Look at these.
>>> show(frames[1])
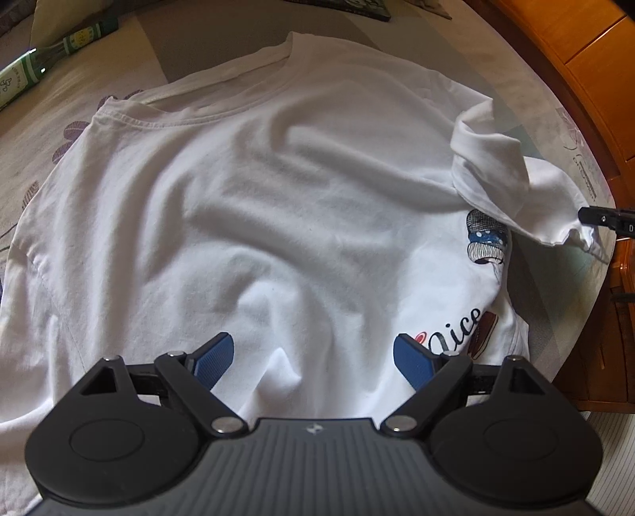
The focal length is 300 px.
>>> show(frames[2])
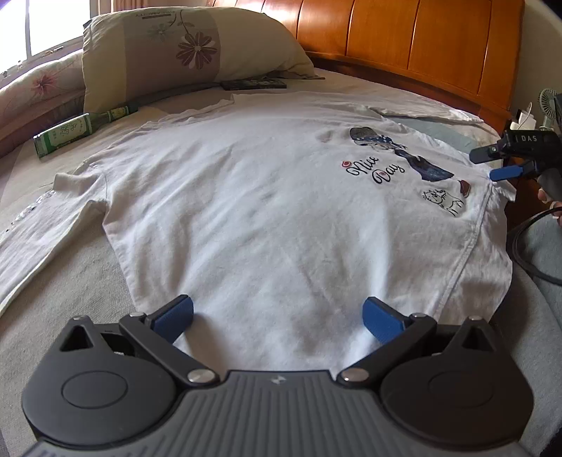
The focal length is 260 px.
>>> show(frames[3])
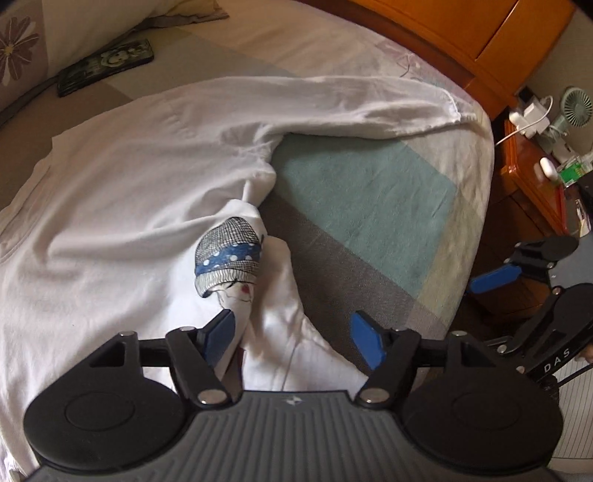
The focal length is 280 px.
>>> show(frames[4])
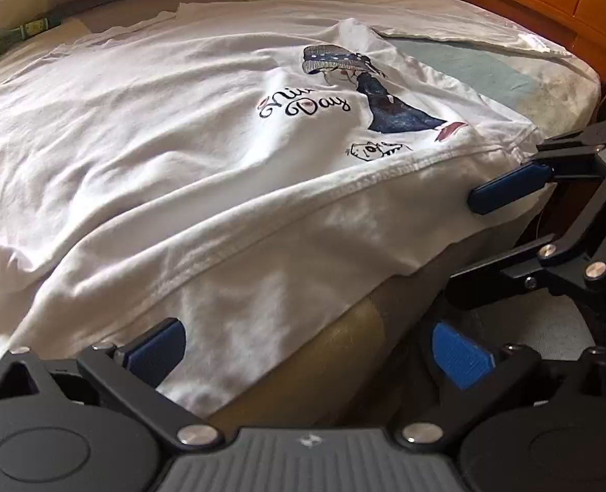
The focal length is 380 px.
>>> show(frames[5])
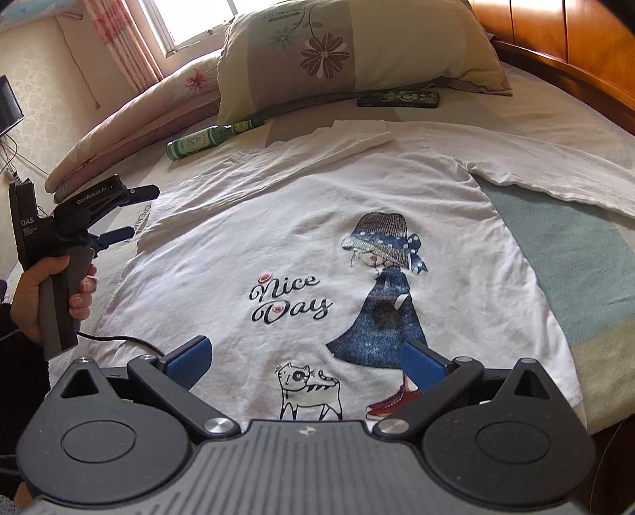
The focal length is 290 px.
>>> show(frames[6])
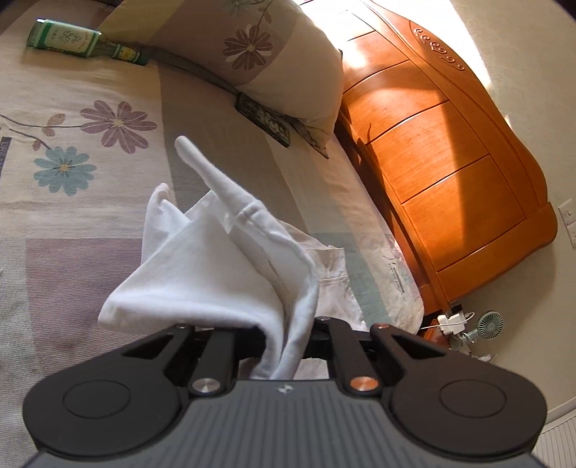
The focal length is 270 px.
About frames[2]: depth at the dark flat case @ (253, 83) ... 0.572m
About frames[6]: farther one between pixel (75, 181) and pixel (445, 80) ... Pixel (445, 80)
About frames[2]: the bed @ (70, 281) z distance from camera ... 0.150m
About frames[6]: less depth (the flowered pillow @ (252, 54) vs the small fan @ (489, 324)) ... The flowered pillow
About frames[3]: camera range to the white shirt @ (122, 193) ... 0.220m
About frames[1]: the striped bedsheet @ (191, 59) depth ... 0.216m
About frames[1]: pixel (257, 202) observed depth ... 0.196m
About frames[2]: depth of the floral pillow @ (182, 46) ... 0.469m
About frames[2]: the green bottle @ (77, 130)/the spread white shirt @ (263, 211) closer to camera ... The spread white shirt
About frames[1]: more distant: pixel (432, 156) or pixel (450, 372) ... Pixel (432, 156)
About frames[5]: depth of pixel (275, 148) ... 0.471m
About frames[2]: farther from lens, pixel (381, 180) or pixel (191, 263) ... Pixel (381, 180)
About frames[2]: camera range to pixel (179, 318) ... 0.123m
